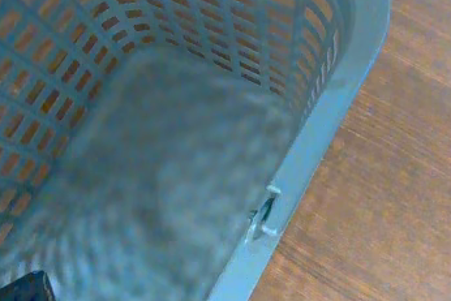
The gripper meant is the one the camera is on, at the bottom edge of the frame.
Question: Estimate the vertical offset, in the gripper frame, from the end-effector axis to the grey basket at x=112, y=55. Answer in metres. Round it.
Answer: 0.05 metres down

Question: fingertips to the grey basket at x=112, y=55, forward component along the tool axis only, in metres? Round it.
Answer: 0.40 metres

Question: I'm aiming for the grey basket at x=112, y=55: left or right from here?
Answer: Left

